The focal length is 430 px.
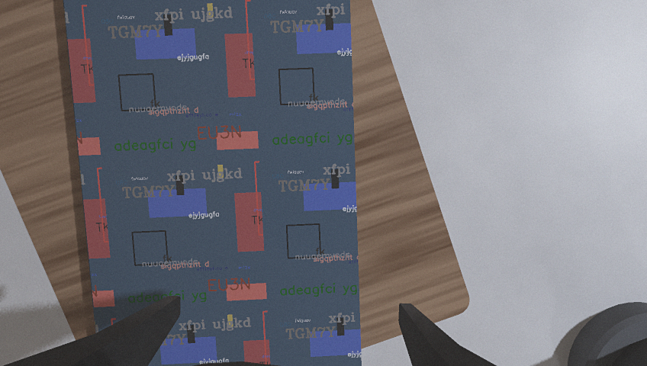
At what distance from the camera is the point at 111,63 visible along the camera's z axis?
10.26 inches

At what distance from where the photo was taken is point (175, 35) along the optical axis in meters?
0.26

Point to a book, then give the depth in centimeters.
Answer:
(220, 174), 26.9 centimeters

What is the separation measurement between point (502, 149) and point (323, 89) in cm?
12.4

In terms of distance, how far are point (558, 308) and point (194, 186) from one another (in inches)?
10.06

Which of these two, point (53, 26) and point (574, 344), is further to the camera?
point (574, 344)

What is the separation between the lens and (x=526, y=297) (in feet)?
0.97

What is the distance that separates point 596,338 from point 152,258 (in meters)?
0.29

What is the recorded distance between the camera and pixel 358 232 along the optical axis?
286 millimetres

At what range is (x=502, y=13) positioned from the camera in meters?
0.28

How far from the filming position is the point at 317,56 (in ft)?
0.86

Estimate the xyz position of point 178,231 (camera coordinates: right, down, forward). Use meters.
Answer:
(-0.091, 0.030, 0.272)

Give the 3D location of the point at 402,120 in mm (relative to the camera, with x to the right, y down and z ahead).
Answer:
(51, -40, 280)

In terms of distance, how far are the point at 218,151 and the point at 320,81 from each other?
0.248ft

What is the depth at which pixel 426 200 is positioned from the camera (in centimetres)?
28.5

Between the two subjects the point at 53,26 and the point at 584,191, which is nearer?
the point at 53,26

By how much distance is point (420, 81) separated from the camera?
278 mm
